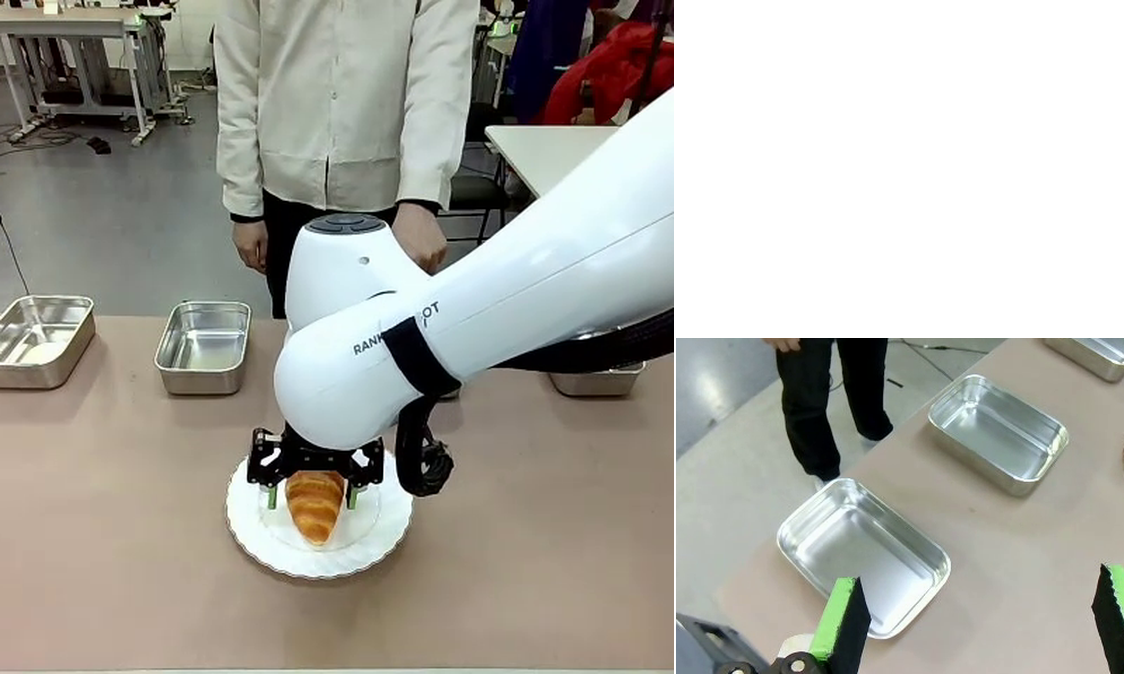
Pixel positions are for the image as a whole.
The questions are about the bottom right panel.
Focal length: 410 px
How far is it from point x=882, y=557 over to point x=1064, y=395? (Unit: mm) ~419 mm
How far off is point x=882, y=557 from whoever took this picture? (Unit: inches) ~19.9 in
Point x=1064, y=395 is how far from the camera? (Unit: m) ~0.648 m
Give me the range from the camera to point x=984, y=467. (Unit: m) ~0.541 m
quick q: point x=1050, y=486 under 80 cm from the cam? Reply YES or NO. YES
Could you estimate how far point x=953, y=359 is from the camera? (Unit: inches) ~76.4 in
